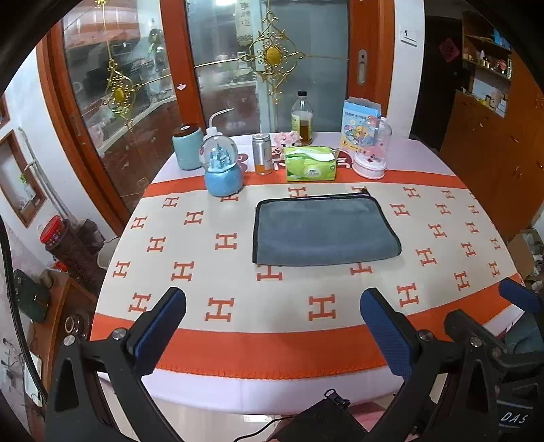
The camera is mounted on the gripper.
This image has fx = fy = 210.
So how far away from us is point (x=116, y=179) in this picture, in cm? about 97.4 cm
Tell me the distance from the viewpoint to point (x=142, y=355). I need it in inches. about 2.5 in
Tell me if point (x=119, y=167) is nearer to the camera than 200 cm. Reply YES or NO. YES
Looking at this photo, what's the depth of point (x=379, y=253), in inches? about 14.3 in
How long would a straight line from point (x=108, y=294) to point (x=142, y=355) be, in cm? about 43.2 cm
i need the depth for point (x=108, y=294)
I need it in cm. about 34.9 cm
